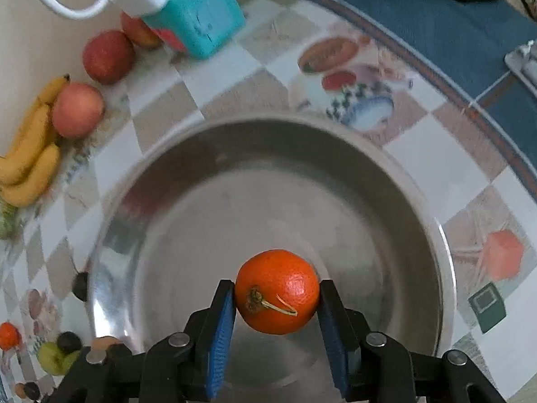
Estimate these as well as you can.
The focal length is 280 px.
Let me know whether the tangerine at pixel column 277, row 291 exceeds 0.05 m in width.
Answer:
Nope
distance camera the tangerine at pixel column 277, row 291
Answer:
Roughly 10.3 cm.
